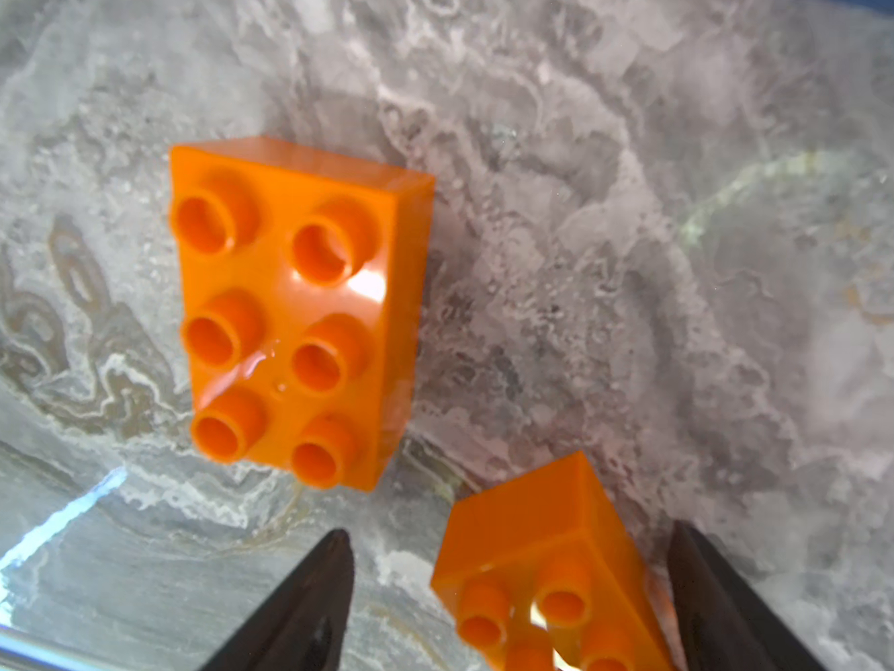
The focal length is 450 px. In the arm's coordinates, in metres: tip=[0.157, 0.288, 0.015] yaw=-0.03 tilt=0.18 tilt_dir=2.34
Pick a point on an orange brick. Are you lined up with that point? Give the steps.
Orange brick: at (549, 573)
Spot straight below the gripper: (509, 556)
Offset right in the image ≈ 0.008 m
Offset up in the image ≈ 0.014 m (as if seen from straight overhead; perspective puts the point's pixel below the landing spot)
Image right, in the arm's axes = (cos(yaw), sin(yaw)) = (cos(-0.03), sin(-0.03)) = (1.000, -0.030)
Image up, in the arm's axes = (-sin(yaw), cos(yaw)) = (0.030, 1.000)
Move = offset right × image right + offset up × image up = 0.008 × (1.000, -0.030) + 0.014 × (0.030, 1.000) = (0.008, 0.014) m
Target = tip + move = (0.157, 0.288) + (0.008, 0.014) = (0.165, 0.302) m
Length of the move = √(0.008² + 0.014²) = 0.016 m
Lined up (within 0.02 m)? 0.016 < 0.02, so yes
